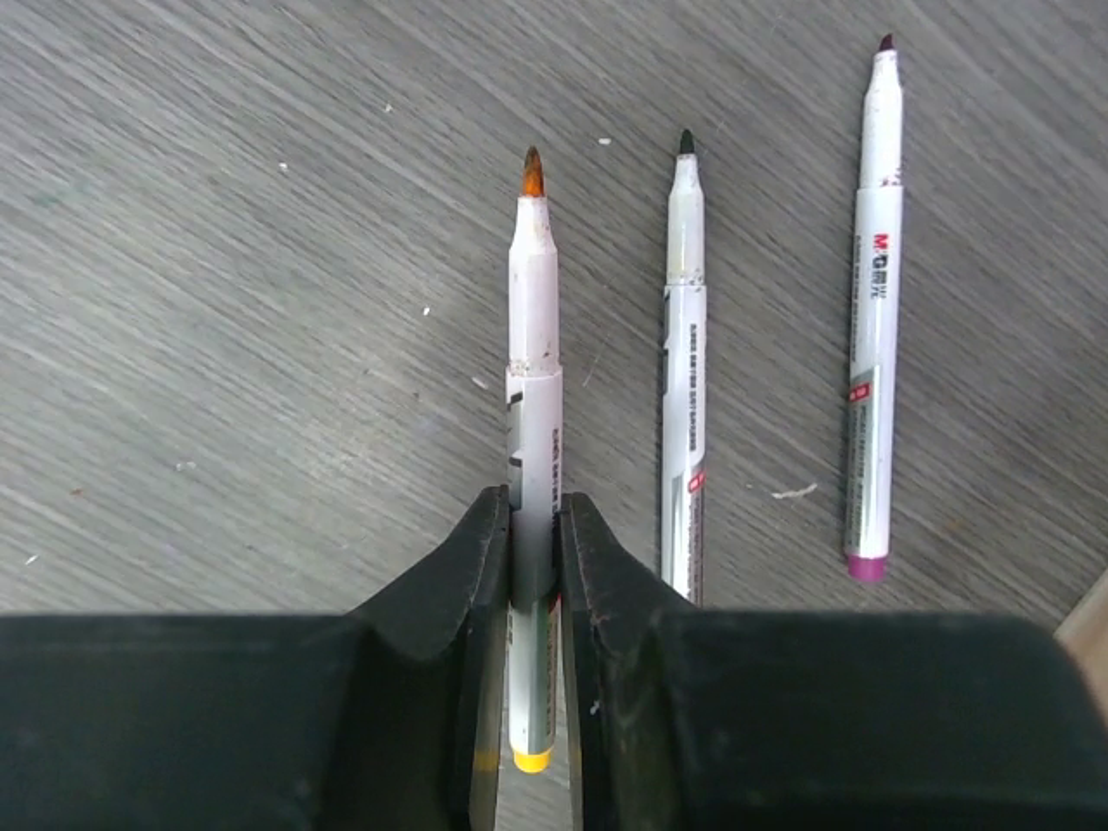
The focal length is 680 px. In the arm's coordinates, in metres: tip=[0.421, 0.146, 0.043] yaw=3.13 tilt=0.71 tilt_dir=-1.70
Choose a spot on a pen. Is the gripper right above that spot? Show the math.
Pen: at (878, 208)
Going straight down, the gripper lands at: (534, 504)
Gap right in the picture ~ 0.081 m
Gap up in the picture ~ 0.065 m
Picture right, in the arm's axes = (cos(yaw), sin(yaw)) = (cos(3.13), sin(3.13)) = (-1.000, 0.012)
Picture up, in the arm's axes = (-sin(yaw), cos(yaw)) = (-0.012, -1.000)
Move = gap right * picture right + gap up * picture up = 0.081 * (-1.000, 0.012) + 0.065 * (-0.012, -1.000) = (-0.082, -0.064) m
New position = tip + move = (0.421, 0.146) + (-0.082, -0.064) = (0.339, 0.082) m
Length of the move = sqrt((-0.082)**2 + (-0.064)**2) = 0.104 m
Lined up (within 0.02 m)? 0.104 >= 0.02, so no
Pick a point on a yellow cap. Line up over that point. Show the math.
Yellow cap: at (532, 762)
Going straight down, the gripper lands at: (534, 504)
Gap right in the picture ~ -0.001 m
Gap up in the picture ~ -0.059 m
Picture right, in the arm's axes = (cos(yaw), sin(yaw)) = (cos(3.13), sin(3.13)) = (-1.000, 0.012)
Picture up, in the arm's axes = (-sin(yaw), cos(yaw)) = (-0.012, -1.000)
Move = gap right * picture right + gap up * picture up = -0.001 * (-1.000, 0.012) + (-0.059) * (-0.012, -1.000) = (0.002, 0.059) m
New position = tip + move = (0.421, 0.146) + (0.002, 0.059) = (0.423, 0.205) m
Length of the move = sqrt(0.002**2 + 0.059**2) = 0.059 m
Lined up before the move (within 0.02 m)? 0.059 >= 0.02, so no
